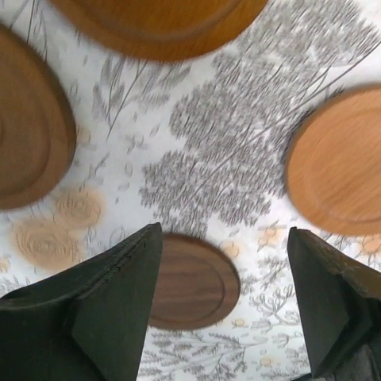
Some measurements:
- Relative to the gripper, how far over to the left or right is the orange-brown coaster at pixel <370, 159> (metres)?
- 0.077 metres right
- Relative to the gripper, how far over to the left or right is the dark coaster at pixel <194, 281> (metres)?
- 0.022 metres left
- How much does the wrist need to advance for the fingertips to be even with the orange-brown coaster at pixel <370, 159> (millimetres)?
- Approx. 50 millimetres
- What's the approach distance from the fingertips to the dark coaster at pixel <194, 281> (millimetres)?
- Approx. 21 millimetres
